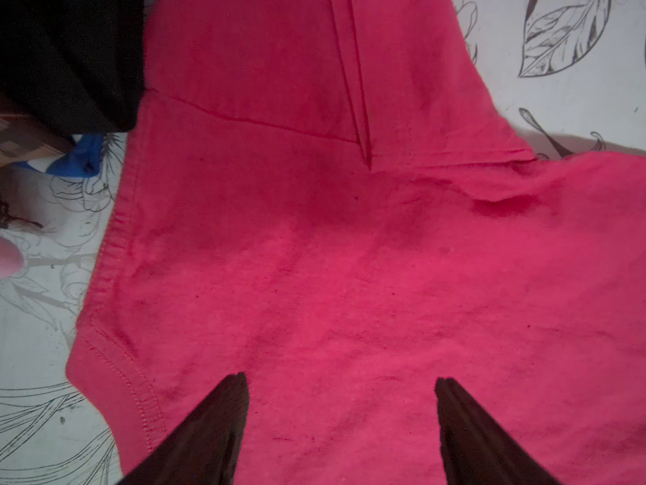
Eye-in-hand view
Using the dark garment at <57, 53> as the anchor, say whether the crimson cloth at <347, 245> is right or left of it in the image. right
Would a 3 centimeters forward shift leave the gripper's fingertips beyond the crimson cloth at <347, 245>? no
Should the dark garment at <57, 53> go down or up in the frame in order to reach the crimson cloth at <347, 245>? down
